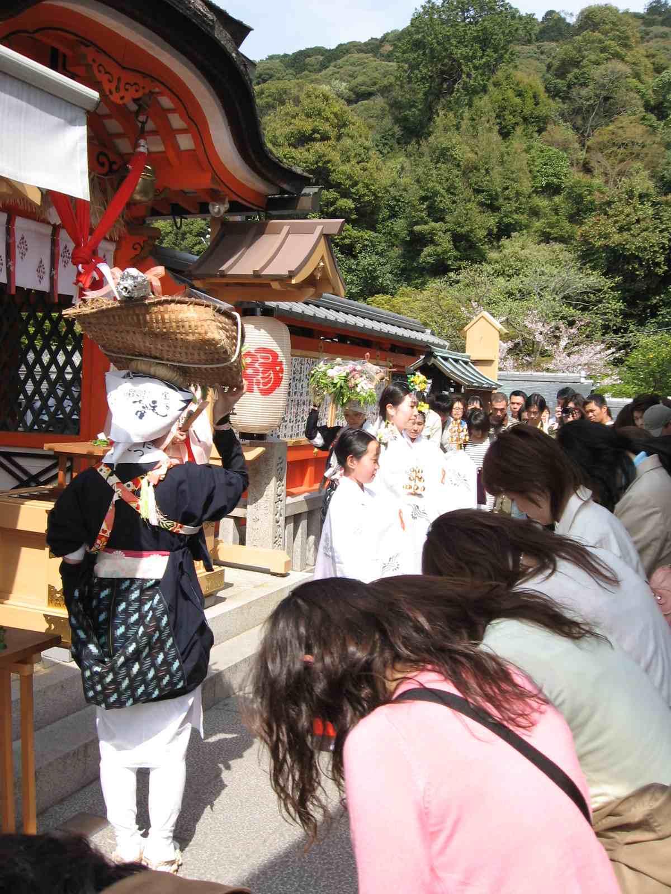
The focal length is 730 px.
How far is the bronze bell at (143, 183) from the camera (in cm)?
541.4
